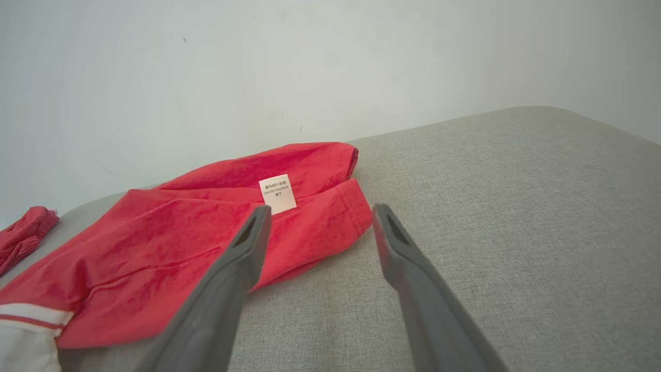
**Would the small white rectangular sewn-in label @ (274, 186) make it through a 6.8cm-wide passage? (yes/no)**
Yes.

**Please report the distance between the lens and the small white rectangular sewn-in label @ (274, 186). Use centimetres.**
24.0cm.

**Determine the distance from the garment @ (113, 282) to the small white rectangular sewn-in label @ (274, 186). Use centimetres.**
15.9cm.

